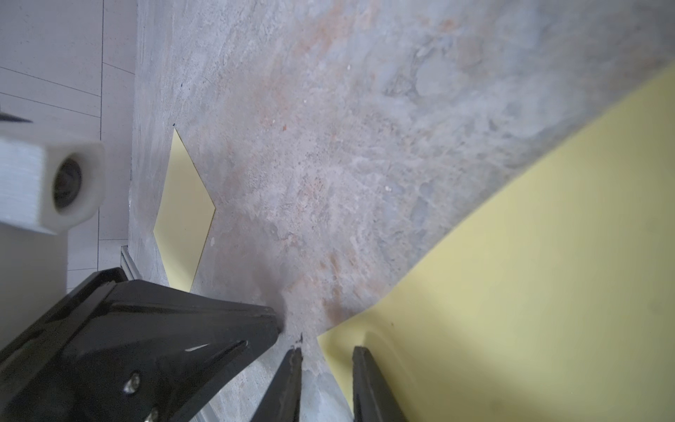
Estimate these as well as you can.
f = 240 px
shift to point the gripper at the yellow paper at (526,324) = right 53 millimeters, then up 37 millimeters
